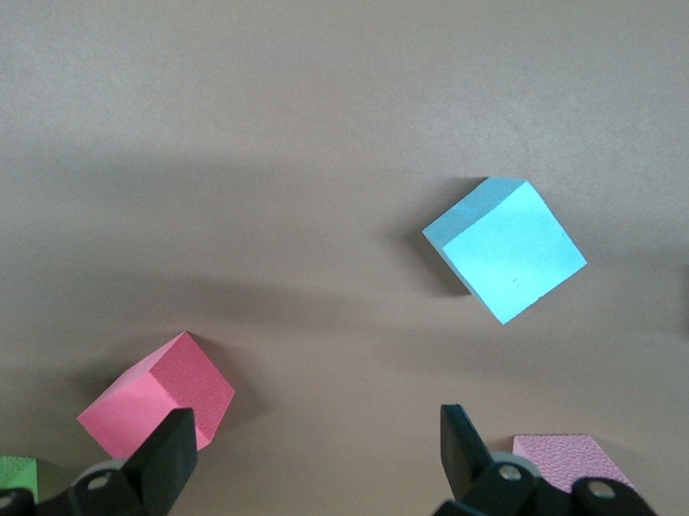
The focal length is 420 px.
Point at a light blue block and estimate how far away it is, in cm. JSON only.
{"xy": [501, 239], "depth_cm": 23.0}
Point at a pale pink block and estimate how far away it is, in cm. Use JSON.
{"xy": [565, 459], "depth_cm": 30.1}
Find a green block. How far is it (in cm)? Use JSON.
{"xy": [19, 464], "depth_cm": 31.8}
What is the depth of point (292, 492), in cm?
33.8
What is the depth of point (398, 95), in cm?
26.6
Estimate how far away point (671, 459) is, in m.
0.331
